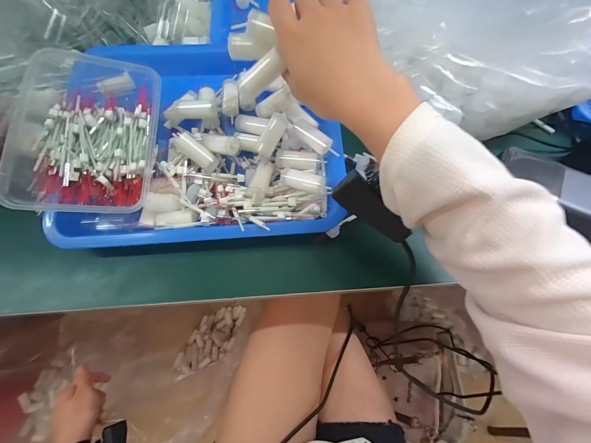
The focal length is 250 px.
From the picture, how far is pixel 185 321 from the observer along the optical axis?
90.2 cm

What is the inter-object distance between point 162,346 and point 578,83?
44.12 inches

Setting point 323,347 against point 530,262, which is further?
point 323,347

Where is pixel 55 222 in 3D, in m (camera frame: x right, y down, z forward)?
(-0.260, 0.002, 0.270)

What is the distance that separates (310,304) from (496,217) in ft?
1.06

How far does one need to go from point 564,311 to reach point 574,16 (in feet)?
0.93

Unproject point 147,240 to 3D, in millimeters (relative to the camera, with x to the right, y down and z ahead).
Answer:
(-157, 21, 264)

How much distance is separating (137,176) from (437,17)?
36.6 centimetres

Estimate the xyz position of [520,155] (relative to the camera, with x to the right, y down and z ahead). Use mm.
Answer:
(228, -67, 254)

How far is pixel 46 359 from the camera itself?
775 millimetres

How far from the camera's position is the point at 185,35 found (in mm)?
391

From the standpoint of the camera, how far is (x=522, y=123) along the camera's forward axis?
28.9 centimetres

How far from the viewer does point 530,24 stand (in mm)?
248

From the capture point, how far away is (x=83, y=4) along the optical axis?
1.404 ft

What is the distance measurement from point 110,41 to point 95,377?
562 millimetres

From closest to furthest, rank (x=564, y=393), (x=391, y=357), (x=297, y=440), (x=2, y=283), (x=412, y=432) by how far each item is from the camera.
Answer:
(x=564, y=393) → (x=2, y=283) → (x=297, y=440) → (x=412, y=432) → (x=391, y=357)

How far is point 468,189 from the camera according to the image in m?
0.14

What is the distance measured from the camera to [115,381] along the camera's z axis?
0.80 metres

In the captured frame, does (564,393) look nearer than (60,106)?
Yes

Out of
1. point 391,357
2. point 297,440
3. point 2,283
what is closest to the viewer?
point 2,283

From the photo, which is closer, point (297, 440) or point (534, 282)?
point (534, 282)

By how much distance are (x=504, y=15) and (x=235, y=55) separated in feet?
0.91

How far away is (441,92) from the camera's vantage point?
0.931ft
